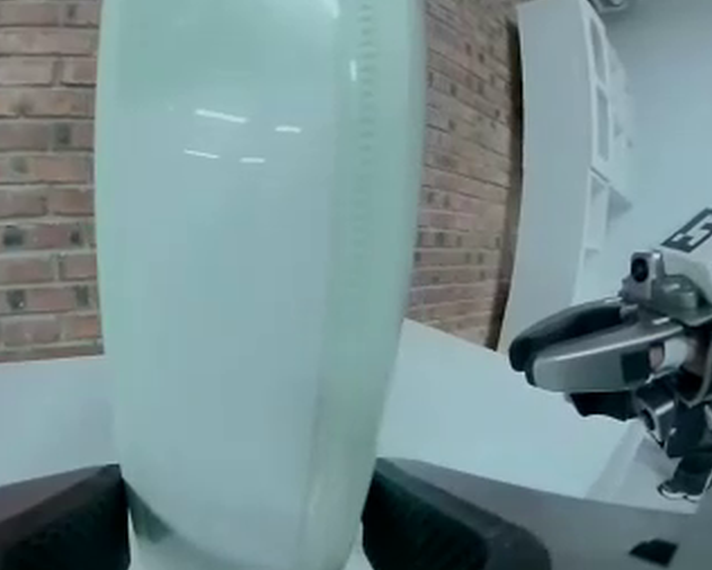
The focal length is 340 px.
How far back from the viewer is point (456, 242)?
3.829ft

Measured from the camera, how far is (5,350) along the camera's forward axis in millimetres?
396

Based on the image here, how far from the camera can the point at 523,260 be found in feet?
4.321

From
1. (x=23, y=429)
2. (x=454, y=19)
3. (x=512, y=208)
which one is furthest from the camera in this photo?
(x=512, y=208)

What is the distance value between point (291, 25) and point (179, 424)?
0.229 ft

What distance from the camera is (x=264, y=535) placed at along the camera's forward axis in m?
0.058

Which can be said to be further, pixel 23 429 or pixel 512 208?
pixel 512 208

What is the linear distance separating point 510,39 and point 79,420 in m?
1.836

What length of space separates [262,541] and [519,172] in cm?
160.2

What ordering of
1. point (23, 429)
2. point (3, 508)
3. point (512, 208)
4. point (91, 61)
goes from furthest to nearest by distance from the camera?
point (512, 208)
point (91, 61)
point (23, 429)
point (3, 508)

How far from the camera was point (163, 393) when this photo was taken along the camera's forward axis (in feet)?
0.174

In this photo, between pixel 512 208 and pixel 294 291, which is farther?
pixel 512 208

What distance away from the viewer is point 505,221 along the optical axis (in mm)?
1379

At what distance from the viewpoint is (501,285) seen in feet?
4.723

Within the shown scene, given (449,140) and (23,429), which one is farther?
(449,140)

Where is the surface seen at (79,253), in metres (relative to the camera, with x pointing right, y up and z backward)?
(-0.480, 0.062, -0.471)

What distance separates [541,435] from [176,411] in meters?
0.566

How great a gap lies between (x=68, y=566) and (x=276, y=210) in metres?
0.077

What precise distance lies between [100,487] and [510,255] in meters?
1.568

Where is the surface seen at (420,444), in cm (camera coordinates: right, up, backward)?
(9.0, -20.3, -42.7)

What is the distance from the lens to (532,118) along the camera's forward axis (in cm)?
123.2

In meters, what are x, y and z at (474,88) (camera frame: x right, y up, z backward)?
(0.436, 0.668, -1.126)

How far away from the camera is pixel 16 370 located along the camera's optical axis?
377mm
